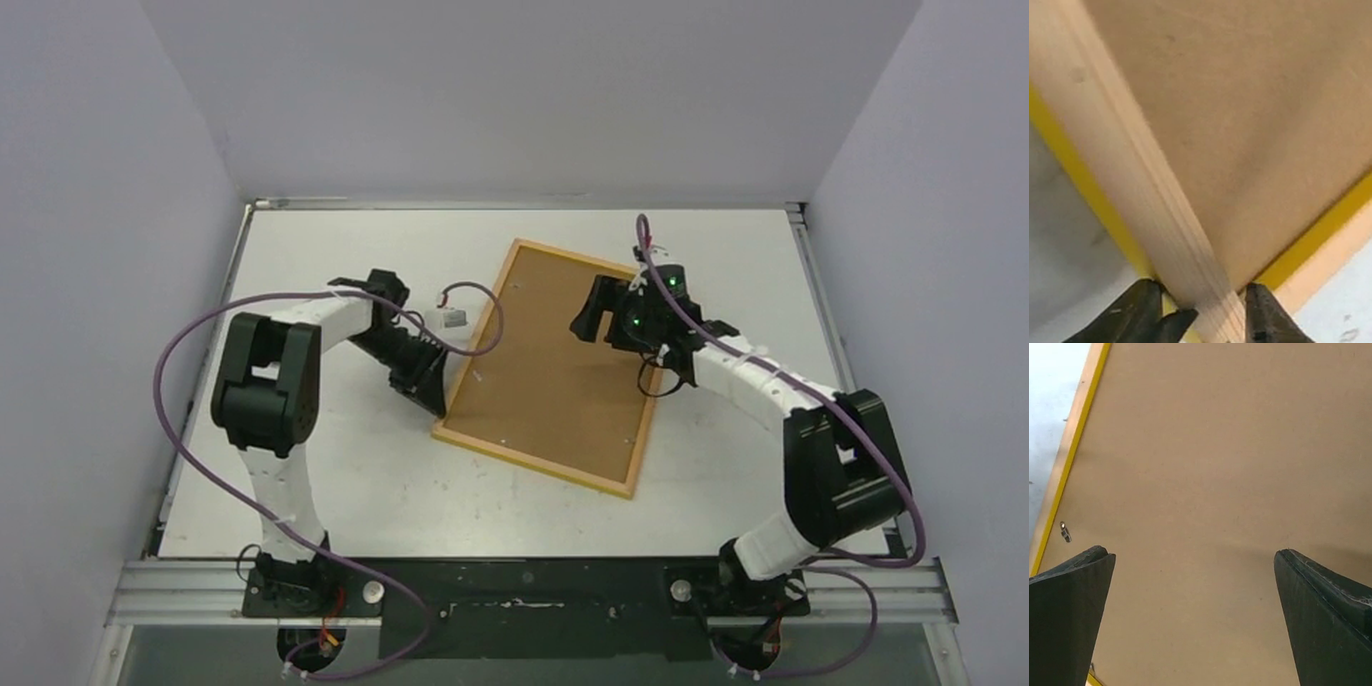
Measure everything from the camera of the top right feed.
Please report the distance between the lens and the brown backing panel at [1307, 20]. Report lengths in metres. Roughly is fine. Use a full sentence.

The brown backing panel at [1307, 20] sits 0.16 m from the camera.

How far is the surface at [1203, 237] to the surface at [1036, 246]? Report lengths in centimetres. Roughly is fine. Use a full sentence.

Between the surface at [1203, 237] and the surface at [1036, 246], the distance is 4 cm.

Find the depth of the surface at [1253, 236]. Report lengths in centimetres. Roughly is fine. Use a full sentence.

From the lens, the surface at [1253, 236] is about 17 cm away.

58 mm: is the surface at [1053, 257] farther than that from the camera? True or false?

True.

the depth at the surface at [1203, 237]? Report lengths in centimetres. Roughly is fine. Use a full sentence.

The range from the camera to the surface at [1203, 237] is 14 cm.

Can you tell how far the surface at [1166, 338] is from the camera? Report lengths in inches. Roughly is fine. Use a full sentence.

The estimated depth of the surface at [1166, 338] from the camera is 6 in.

